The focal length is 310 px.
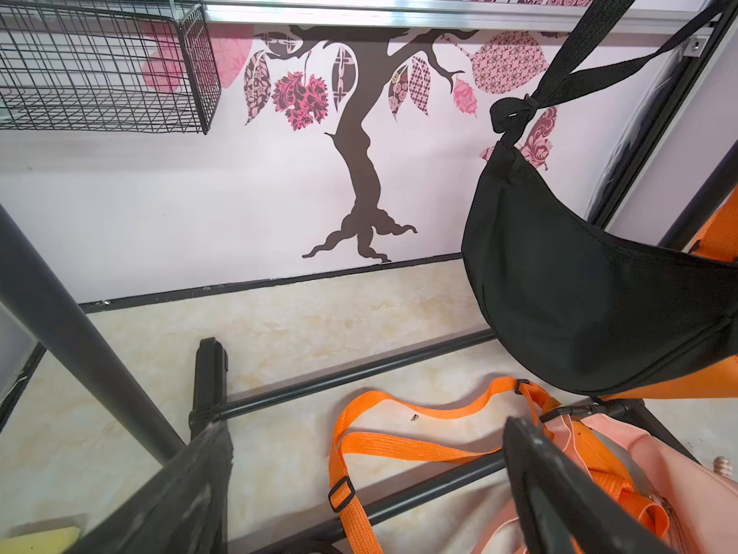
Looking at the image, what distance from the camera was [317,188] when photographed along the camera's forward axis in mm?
554

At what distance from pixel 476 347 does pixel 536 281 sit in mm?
214

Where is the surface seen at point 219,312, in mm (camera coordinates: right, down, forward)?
(-262, 57, 543)

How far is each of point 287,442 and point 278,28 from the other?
0.506 metres

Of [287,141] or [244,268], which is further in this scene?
[244,268]

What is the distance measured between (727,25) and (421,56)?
56.6 centimetres

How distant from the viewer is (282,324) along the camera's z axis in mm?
535

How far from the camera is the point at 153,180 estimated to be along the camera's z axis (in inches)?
18.22

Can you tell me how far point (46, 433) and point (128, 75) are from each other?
43.2 centimetres

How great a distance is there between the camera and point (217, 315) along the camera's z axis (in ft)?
1.766

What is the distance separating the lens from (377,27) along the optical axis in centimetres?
41.2

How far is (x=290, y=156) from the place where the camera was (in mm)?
508

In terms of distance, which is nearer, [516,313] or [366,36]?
[516,313]

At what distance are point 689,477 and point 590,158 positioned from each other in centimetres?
62.2

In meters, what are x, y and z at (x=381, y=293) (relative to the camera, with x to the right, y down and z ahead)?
(0.023, 0.028, 0.610)

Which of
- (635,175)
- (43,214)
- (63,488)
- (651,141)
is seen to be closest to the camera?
(63,488)

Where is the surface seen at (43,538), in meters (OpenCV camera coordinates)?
(-0.327, 0.246, 0.317)

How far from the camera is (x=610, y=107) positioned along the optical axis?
2.139 ft

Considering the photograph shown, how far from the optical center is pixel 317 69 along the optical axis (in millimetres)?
442

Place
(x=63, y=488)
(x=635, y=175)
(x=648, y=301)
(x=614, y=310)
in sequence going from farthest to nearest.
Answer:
(x=635, y=175) > (x=63, y=488) > (x=614, y=310) > (x=648, y=301)

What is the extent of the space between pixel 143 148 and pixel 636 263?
62.3 cm

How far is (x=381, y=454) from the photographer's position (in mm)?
407

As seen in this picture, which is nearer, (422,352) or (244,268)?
(422,352)
